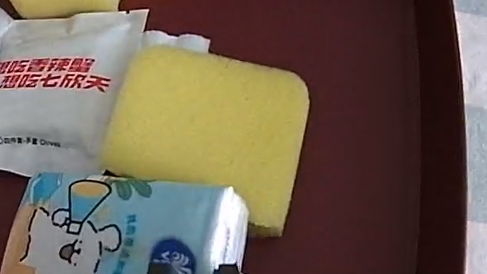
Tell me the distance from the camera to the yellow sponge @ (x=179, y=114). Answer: 6.4 inches
